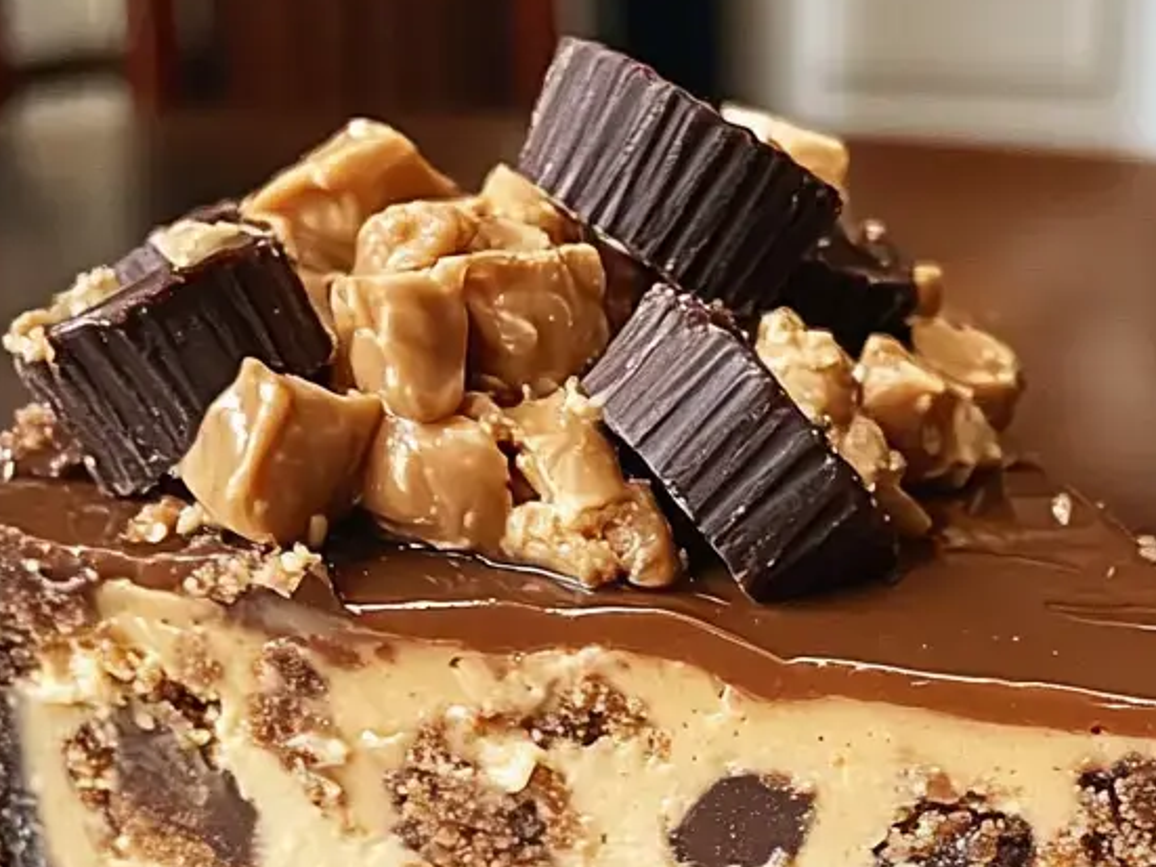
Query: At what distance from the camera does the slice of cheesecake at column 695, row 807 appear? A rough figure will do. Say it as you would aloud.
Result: Twenty-six centimetres.
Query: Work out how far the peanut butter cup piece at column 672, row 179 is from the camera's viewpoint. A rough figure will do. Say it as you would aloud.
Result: Twenty-seven centimetres.
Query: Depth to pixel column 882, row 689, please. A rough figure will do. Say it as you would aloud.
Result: Twenty-five centimetres.
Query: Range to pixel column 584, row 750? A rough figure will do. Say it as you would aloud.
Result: Twenty-six centimetres.
